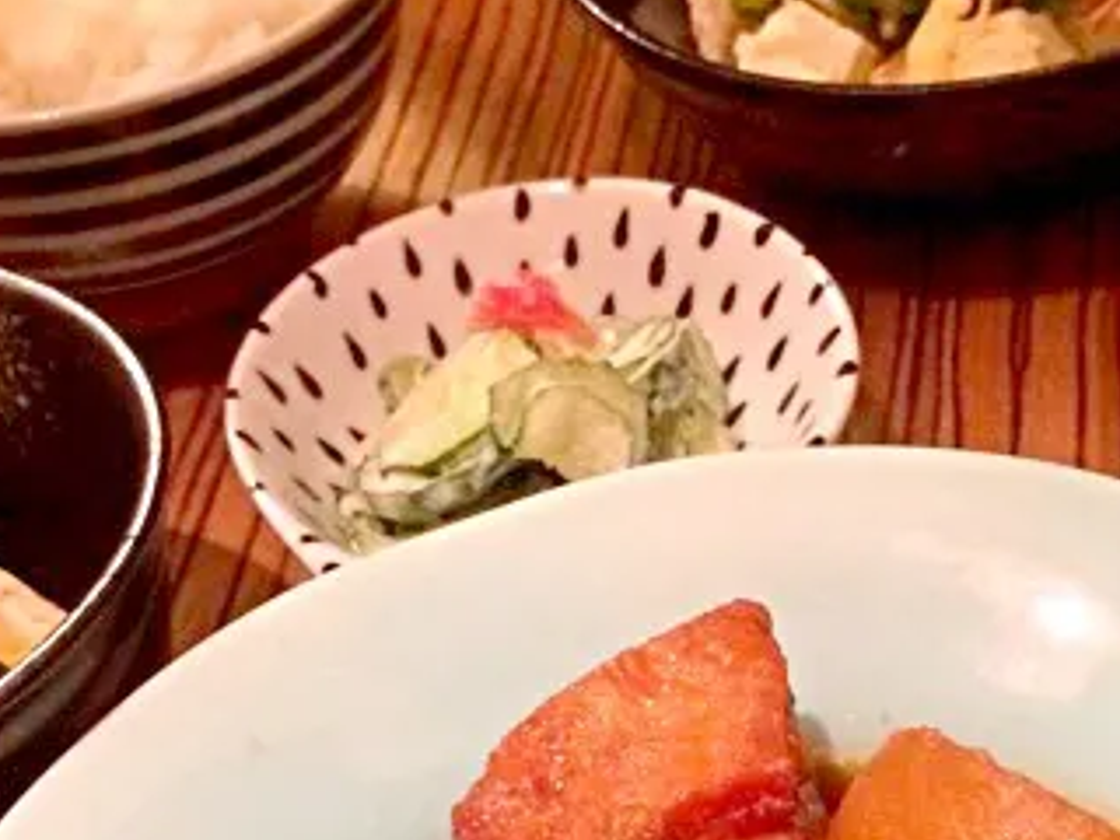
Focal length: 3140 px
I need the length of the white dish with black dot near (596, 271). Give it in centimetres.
10.1 centimetres
